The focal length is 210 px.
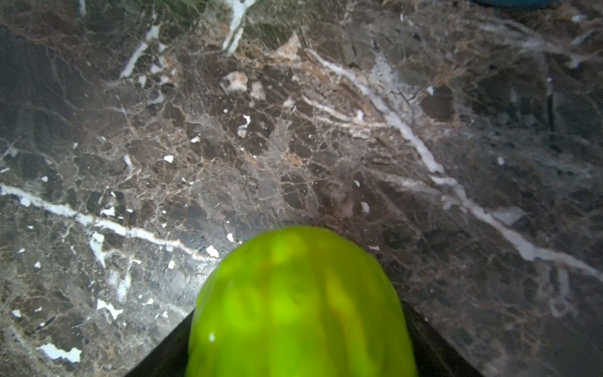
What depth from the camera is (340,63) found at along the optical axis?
116 millimetres

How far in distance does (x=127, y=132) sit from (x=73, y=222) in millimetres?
66

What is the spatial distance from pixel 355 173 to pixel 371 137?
1.9 cm

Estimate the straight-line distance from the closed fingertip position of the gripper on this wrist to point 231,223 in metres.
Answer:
0.058

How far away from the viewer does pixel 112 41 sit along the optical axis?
14.0 centimetres

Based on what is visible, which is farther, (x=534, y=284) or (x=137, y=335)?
(x=137, y=335)

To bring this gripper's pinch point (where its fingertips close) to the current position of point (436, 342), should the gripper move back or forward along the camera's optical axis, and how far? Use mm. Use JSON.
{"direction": "back", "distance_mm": 27}

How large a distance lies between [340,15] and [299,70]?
0.036 meters

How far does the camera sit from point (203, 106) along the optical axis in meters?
0.128

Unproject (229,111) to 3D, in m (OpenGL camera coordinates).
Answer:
(-0.041, 0.045, -0.125)

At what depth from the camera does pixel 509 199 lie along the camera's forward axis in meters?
0.101

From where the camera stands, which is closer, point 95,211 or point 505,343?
point 505,343

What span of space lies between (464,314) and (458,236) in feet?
0.113

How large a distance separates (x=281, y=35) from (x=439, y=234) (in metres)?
0.132

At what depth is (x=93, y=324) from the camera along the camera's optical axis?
13.2cm

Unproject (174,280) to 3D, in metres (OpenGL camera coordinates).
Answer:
(-0.073, -0.048, -0.125)

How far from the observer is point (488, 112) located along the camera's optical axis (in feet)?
0.341

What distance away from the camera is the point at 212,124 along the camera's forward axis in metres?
0.126

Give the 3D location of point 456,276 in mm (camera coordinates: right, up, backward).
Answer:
(77, -37, -102)

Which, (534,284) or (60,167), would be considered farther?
(60,167)

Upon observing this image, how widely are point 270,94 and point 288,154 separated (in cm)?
3.4

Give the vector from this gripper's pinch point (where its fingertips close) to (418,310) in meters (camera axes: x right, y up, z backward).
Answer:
(0.059, -0.003, -0.009)

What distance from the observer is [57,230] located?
0.457ft

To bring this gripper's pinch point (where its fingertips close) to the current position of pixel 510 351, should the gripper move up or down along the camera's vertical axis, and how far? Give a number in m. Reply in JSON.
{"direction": "down", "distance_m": 0.017}

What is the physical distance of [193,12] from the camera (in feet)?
0.432
